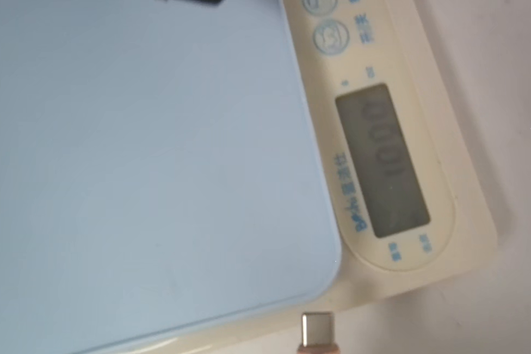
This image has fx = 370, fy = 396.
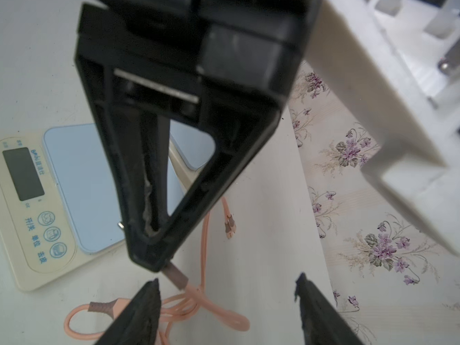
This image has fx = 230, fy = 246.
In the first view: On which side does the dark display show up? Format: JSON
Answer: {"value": "right"}
